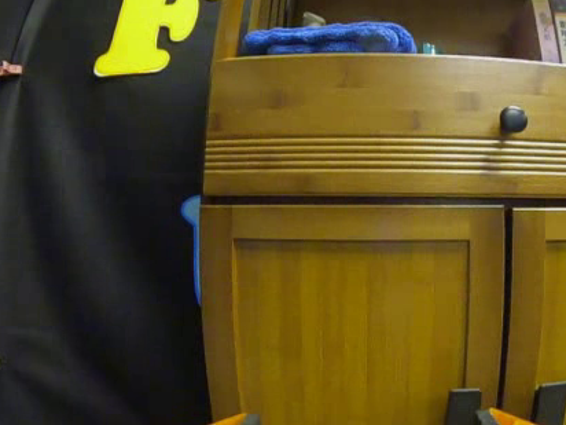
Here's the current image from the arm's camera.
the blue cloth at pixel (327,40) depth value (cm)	45.9
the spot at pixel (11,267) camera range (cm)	85.1
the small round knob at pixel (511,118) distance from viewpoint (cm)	34.2
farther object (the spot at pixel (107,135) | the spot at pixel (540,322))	spot at pixel (107,135)
